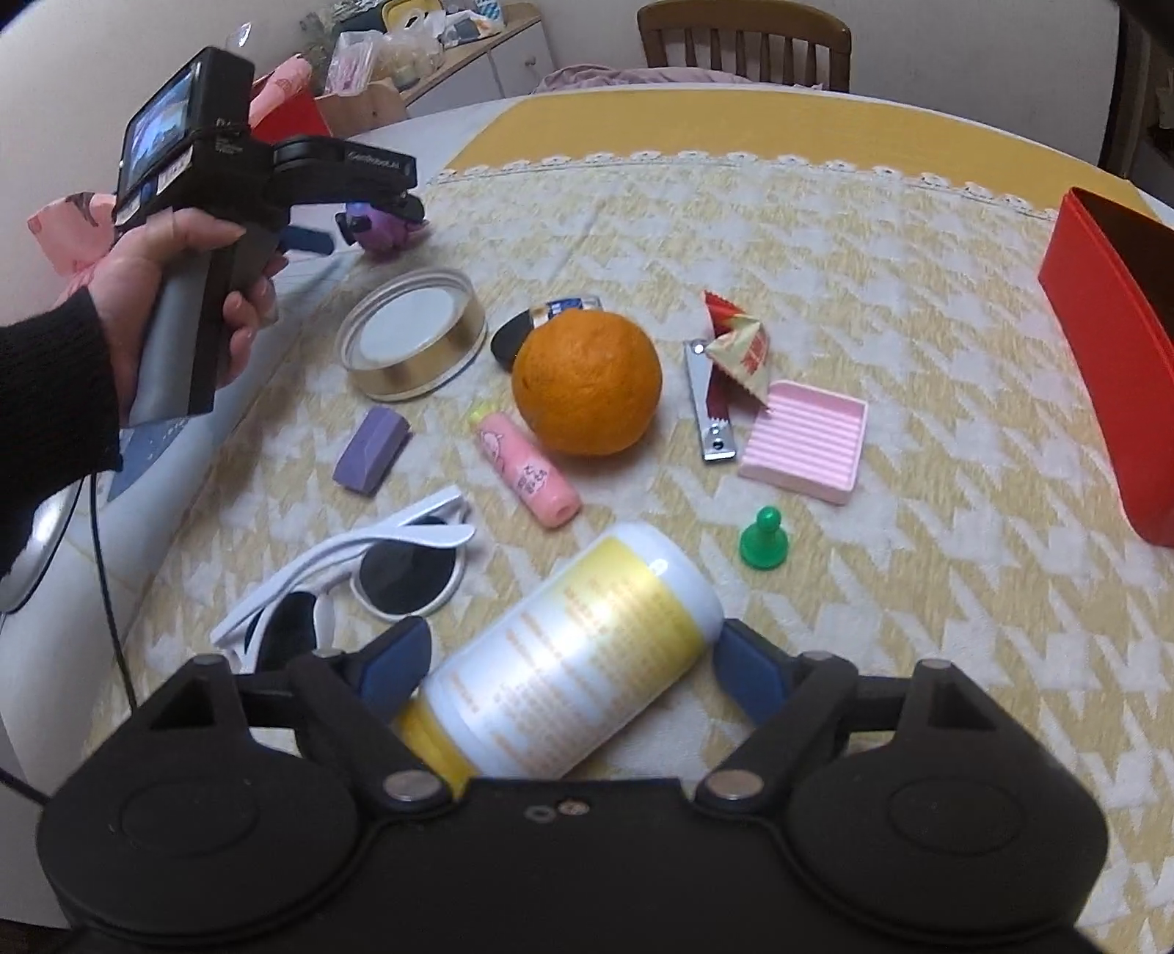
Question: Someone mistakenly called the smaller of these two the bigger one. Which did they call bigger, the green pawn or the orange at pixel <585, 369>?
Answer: the green pawn

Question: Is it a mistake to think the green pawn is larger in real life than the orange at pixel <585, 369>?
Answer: yes

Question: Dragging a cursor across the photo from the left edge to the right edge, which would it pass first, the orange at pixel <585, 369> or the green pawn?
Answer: the orange

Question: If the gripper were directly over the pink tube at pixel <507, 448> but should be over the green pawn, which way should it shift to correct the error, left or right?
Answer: right

